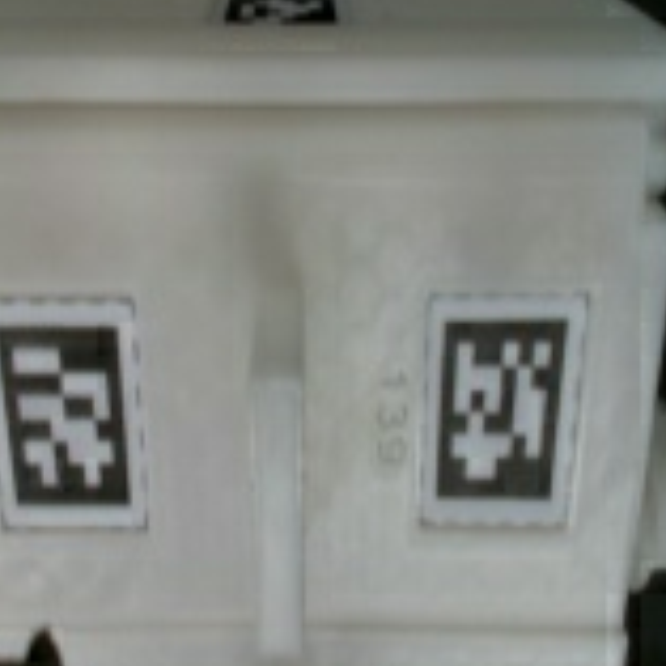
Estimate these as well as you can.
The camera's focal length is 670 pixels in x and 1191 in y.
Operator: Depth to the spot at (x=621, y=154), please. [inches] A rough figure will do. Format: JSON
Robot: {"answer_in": 4}
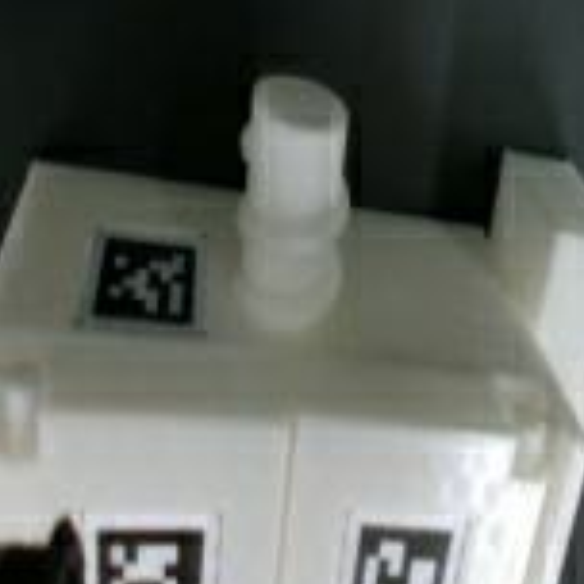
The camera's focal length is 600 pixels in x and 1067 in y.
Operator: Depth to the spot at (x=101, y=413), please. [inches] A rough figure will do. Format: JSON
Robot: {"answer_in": 4}
